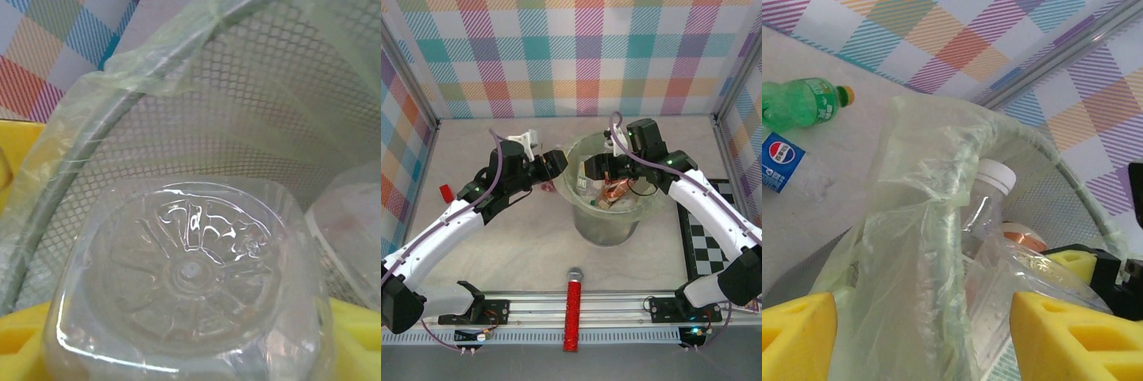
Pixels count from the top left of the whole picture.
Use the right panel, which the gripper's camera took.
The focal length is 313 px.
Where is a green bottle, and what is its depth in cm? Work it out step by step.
Position in the image: (798, 102)
Opposite edges: (793, 79), (806, 127)
Apparent size = sqrt((806 - 793)**2 + (127 - 79)**2) = 50 px
Real size ~ 6.0 cm
Distance from the camera = focal length * real size / apparent size = 313 * 6.0 / 50 = 37.6 cm
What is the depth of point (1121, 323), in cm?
6.9
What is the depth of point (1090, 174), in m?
0.678
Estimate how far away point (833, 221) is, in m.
0.417
